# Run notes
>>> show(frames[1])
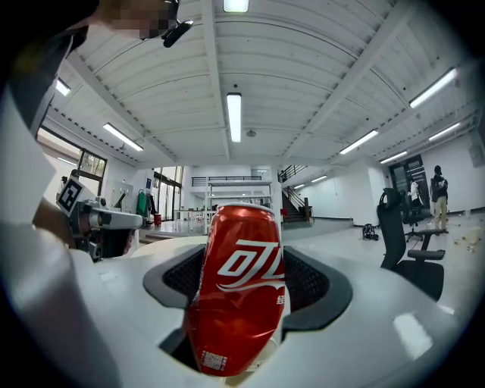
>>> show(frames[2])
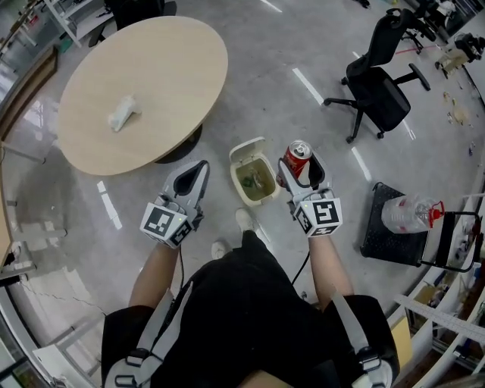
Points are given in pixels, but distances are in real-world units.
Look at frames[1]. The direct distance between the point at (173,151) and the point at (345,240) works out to 5.74 m.
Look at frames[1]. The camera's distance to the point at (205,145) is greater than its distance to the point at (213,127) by 0.76 m.
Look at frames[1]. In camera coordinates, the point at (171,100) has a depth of 1.45 m.
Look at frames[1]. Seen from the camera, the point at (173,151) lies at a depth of 3.21 m.
